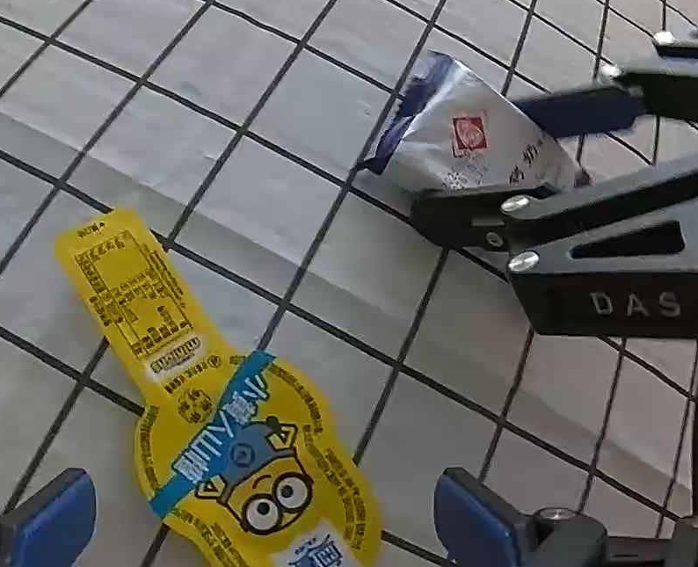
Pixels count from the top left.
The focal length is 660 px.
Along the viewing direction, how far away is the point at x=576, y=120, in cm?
I'd estimate 20.8 centimetres.
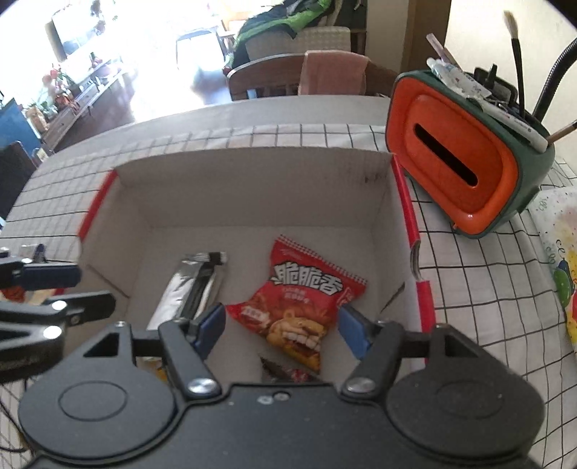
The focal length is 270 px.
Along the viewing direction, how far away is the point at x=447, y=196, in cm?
I'd estimate 26.0 centimetres.
